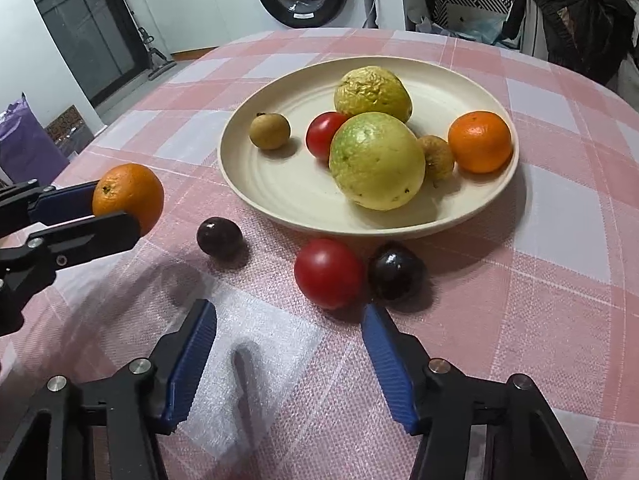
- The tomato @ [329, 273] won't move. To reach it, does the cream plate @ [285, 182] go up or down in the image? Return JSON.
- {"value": "down"}
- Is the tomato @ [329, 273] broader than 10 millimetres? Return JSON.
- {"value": true}
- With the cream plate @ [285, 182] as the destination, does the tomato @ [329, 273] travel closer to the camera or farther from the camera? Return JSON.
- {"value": "farther"}
